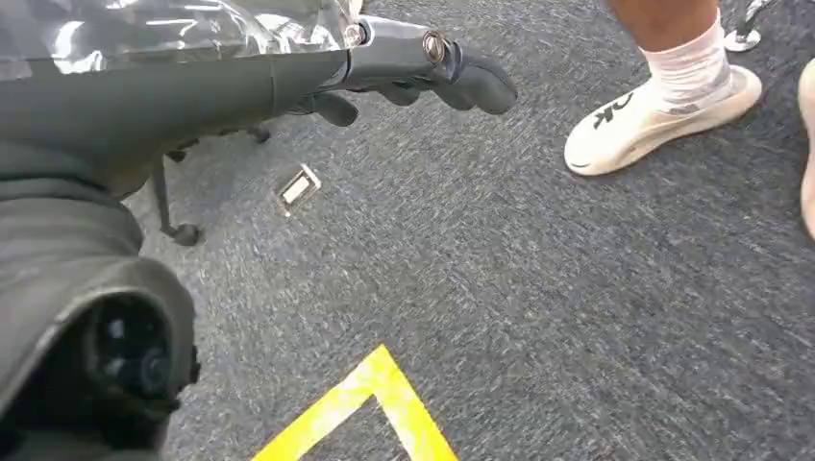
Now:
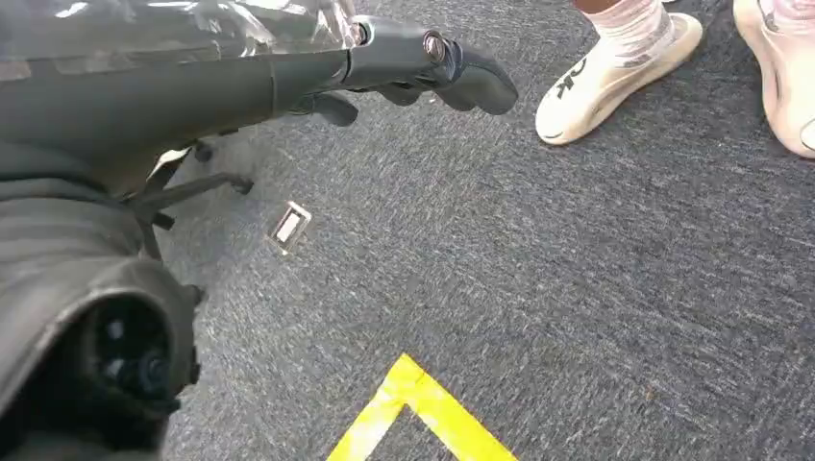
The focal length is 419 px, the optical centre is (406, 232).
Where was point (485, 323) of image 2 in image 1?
[468, 336]
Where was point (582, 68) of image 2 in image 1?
[626, 103]
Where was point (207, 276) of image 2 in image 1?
[208, 217]
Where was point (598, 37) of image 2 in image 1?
[649, 75]
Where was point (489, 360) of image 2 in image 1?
[463, 374]
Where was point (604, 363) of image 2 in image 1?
[572, 406]
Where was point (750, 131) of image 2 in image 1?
[780, 211]
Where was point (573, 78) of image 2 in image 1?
[614, 111]
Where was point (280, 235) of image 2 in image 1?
[286, 196]
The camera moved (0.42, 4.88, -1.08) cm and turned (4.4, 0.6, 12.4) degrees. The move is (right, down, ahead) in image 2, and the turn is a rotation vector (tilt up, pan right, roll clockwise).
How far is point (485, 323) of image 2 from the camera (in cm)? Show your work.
In image 1: (468, 336)
Lens distortion: small
Without the rotation = (468, 336) rotated by (-4.4, -0.6, -12.4) degrees = (490, 355)
Disparity in y = 355 - 323 = 32 px
Pixels from centre = 355 - 232 = 123 px
Depth = (focal length * move down - pixels from centre * move ahead) / disparity = (419 * 4.88 - 123 * (-1.08)) / 32 = (2044.72 - (-132.84)) / 32 = 2177.56 / 32 = 68.0 cm
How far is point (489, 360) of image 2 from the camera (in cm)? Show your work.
In image 1: (463, 374)
Lens distortion: small
Without the rotation = (463, 374) rotated by (-4.4, -0.6, -12.4) degrees = (494, 395)
Disparity in y = 395 - 360 = 35 px
Pixels from centre = 395 - 232 = 163 px
Depth = (focal length * move down - pixels from centre * move ahead) / disparity = (419 * 4.88 - 163 * (-1.08)) / 35 = (2044.72 - (-176.04)) / 35 = 2220.76 / 35 = 63.5 cm
